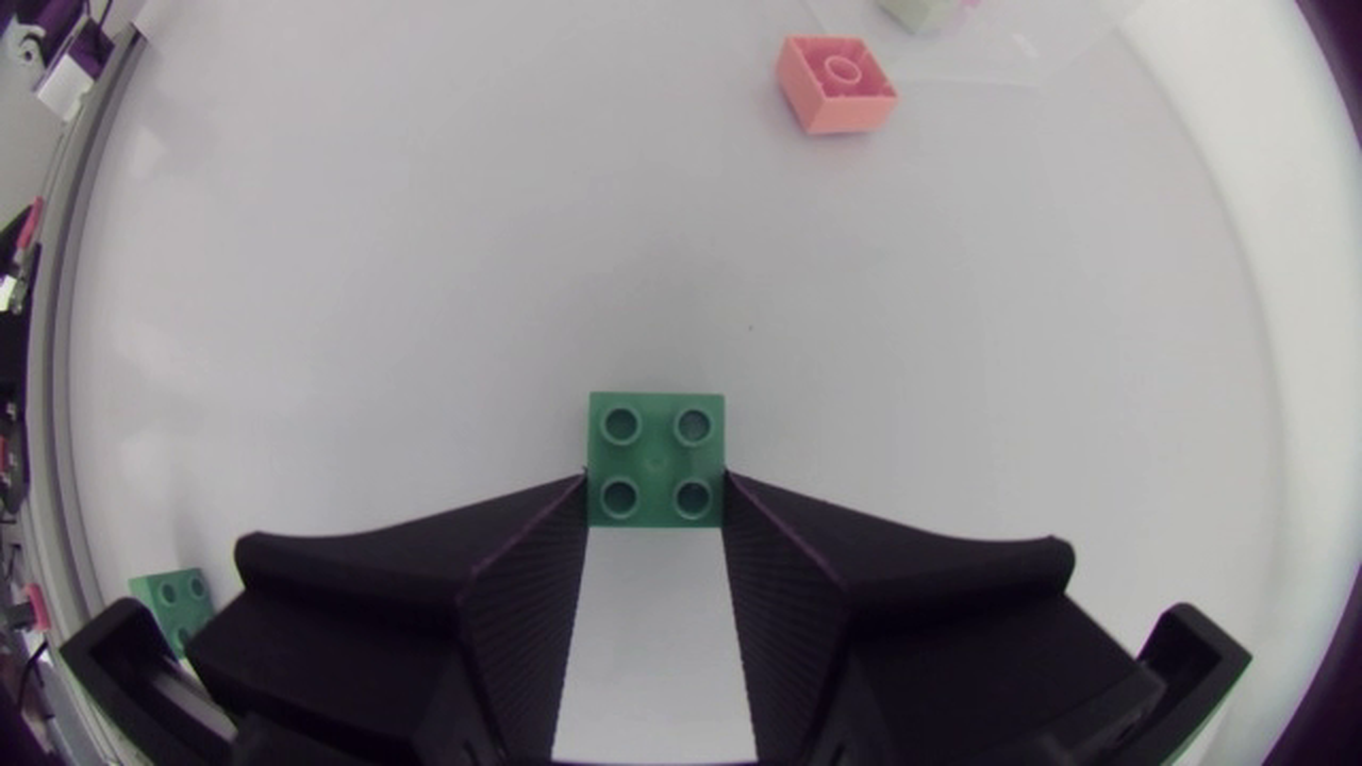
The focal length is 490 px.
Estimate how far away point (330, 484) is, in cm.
12.0
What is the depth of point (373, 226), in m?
0.14
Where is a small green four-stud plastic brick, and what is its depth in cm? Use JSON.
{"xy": [654, 435], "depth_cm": 10.7}
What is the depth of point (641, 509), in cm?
10.4
